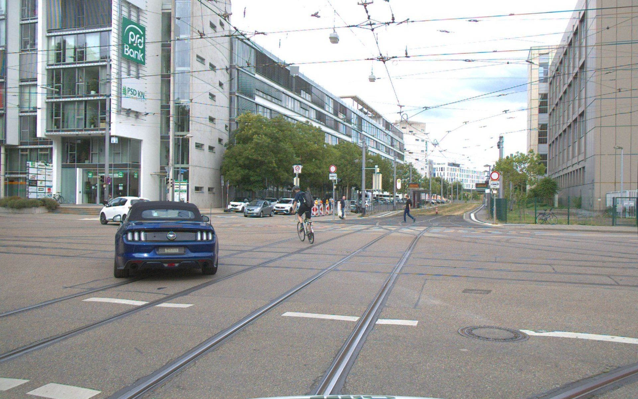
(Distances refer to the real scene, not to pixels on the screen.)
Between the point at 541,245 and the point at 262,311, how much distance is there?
552 inches

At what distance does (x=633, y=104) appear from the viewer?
4607 cm

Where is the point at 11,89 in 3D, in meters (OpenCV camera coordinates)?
(-33.08, -10.78, 56.75)

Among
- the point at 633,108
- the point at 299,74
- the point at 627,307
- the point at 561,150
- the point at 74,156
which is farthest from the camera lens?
the point at 561,150

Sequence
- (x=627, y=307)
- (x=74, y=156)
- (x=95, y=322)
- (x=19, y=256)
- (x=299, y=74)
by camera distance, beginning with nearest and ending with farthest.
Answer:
1. (x=95, y=322)
2. (x=627, y=307)
3. (x=19, y=256)
4. (x=299, y=74)
5. (x=74, y=156)

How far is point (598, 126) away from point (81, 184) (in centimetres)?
4991

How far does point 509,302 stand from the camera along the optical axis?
812 centimetres

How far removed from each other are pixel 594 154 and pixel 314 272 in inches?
1709

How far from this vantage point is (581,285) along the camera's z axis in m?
9.74

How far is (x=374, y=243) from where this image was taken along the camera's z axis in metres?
18.6

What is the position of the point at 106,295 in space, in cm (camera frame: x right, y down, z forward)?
(-339, 147, 836)

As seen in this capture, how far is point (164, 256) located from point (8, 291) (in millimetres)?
2450

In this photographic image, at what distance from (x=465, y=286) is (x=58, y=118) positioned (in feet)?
177

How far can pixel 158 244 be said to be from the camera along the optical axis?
9117 mm

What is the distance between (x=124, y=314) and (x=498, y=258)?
10.4 meters

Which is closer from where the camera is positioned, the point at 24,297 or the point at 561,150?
the point at 24,297

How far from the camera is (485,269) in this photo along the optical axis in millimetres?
12059

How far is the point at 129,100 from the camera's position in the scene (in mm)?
52286

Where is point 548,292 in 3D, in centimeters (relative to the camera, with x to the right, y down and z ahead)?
(375, 153, 897)

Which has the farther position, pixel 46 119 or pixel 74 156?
pixel 74 156

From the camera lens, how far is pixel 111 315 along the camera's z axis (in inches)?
277

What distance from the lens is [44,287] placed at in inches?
354

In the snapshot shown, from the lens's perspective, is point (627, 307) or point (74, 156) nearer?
point (627, 307)
